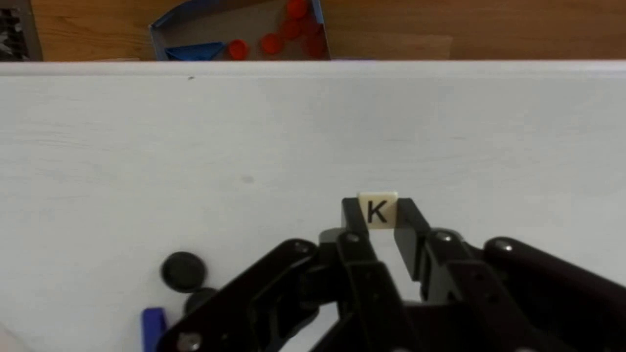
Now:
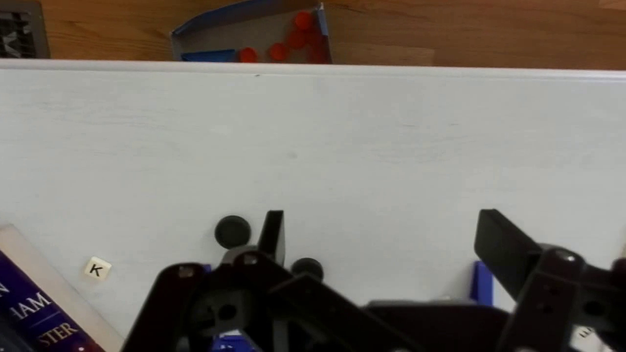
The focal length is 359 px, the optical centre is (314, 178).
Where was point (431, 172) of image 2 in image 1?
[430, 200]
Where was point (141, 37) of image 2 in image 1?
[132, 31]
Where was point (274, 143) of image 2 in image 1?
[224, 164]
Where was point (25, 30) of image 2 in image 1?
[17, 28]
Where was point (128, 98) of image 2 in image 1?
[37, 111]
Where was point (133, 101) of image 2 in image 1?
[44, 114]
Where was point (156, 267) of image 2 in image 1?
[98, 309]
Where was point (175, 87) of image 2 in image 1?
[93, 96]
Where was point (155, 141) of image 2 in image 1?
[77, 163]
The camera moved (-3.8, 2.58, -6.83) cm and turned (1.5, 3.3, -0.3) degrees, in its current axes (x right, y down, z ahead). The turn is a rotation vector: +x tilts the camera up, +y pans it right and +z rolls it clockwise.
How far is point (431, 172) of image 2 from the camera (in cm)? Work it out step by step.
Match in image 1: (430, 200)
Lens distortion: small
With the camera's turn undone = (430, 200) rotated by (-1.5, -3.3, 0.3) degrees = (408, 210)
Shift in y = 210 - 172 = 38 px
Pixels from centre = 210 - 178 = 32 px
Depth = (focal length · move down - pixels from centre · move ahead) / shift = (359 · 2.58 - 32 · (-6.83)) / 38 = (926.22 - (-218.56)) / 38 = 1144.78 / 38 = 30.1 cm
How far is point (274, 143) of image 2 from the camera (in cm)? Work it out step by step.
Match in image 1: (224, 164)
Lens distortion: small
With the camera's turn undone = (224, 164) rotated by (-1.5, -3.3, 0.3) degrees = (202, 173)
Shift in x = 202 - 274 = -72 px
Pixels from centre = 202 - 314 = -112 px
Depth = (focal length · move right - pixels from centre · move ahead) / shift = (359 · (-3.8) - (-112) · (-6.83)) / (-72) = (-1364.2 - 764.96) / (-72) = -2129.16 / (-72) = 29.6 cm
